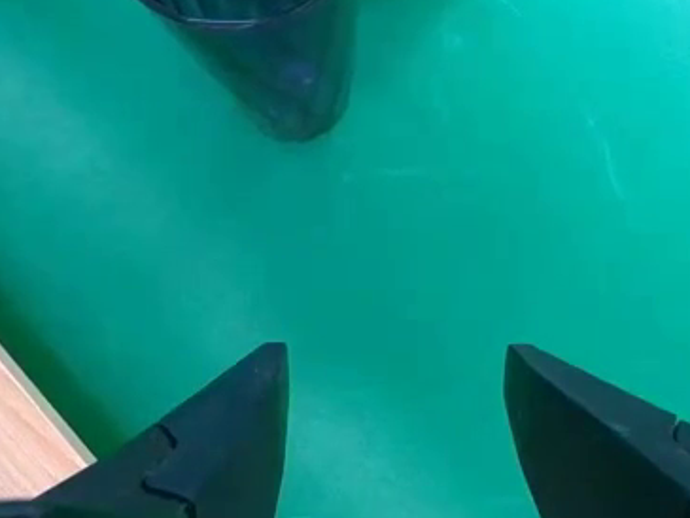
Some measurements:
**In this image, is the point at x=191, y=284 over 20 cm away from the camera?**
yes

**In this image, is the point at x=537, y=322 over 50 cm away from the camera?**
no

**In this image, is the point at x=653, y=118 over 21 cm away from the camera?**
yes

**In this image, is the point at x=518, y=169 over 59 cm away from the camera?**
no

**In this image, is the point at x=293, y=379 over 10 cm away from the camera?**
yes

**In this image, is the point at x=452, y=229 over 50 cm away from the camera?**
no

